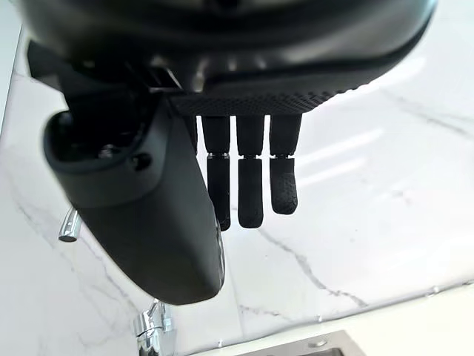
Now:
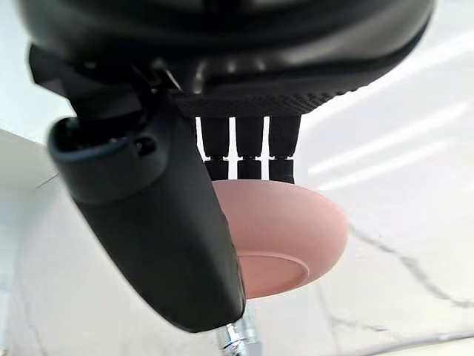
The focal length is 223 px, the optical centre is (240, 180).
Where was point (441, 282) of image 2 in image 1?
[322, 276]
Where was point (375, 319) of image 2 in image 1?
[272, 305]
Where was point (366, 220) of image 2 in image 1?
[274, 225]
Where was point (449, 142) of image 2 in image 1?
[339, 167]
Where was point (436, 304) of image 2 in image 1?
[317, 293]
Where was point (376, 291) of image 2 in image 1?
[275, 283]
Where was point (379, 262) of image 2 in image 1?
[280, 259]
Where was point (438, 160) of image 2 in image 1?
[329, 180]
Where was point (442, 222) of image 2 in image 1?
[327, 228]
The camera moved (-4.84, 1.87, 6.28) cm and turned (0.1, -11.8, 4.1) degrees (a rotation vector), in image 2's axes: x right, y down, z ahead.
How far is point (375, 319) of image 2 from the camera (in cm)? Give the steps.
In image 1: (272, 305)
Lens distortion: small
With the camera's turn undone = (272, 305) rotated by (-0.1, 11.8, -4.1) degrees = (331, 308)
Shift in x = 331 − 375 = -44 px
Pixels from centre = 331 − 240 = 91 px
Depth = (focal length × move right − pixels from centre × move ahead) ÷ shift = (223 × (-4.84) − 91 × 6.28) ÷ (-44) = (-1079.32 − 571.48) ÷ (-44) = -1650.8 ÷ (-44) = 37.5 cm
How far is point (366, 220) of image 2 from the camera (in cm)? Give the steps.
In image 1: (274, 225)
Lens distortion: small
With the camera's turn undone = (274, 225) rotated by (-0.1, 11.8, -4.1) degrees = (327, 224)
Shift in x = 327 − 366 = -39 px
Pixels from centre = 327 − 240 = 87 px
Depth = (focal length × move right − pixels from centre × move ahead) ÷ shift = (223 × (-4.84) − 87 × 6.28) ÷ (-39) = (-1079.32 − 546.36) ÷ (-39) = -1625.68 ÷ (-39) = 41.7 cm
